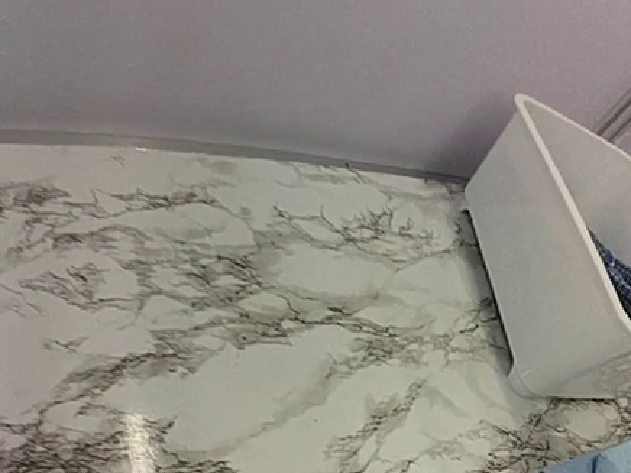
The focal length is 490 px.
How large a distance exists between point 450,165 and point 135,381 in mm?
507

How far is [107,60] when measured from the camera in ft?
1.350

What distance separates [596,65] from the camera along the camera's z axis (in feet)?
1.841

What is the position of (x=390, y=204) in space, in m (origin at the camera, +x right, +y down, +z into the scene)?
(0.088, -0.038, 0.571)

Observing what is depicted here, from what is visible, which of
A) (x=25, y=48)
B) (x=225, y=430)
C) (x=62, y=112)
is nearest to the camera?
(x=225, y=430)

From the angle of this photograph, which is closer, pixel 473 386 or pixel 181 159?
pixel 473 386

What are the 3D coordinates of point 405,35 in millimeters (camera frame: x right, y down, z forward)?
(90, -211, 475)

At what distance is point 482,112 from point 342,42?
0.759 ft

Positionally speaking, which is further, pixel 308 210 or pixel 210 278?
pixel 308 210

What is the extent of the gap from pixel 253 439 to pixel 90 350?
0.455 ft

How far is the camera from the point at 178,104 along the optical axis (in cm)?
47.9

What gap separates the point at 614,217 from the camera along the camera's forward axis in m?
0.628

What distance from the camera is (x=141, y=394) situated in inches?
12.88

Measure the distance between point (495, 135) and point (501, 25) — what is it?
0.188 m

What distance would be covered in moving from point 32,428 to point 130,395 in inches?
3.05

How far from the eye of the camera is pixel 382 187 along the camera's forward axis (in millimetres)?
589

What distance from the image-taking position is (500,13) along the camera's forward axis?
18.57 inches

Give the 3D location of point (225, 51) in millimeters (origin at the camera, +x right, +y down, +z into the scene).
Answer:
(-89, -177, 442)

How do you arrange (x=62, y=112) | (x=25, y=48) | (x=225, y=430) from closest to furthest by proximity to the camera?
(x=225, y=430) < (x=25, y=48) < (x=62, y=112)

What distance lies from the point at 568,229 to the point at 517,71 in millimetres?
243

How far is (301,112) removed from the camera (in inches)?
20.88

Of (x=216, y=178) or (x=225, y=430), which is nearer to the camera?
(x=225, y=430)

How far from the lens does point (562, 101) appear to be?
0.611 metres
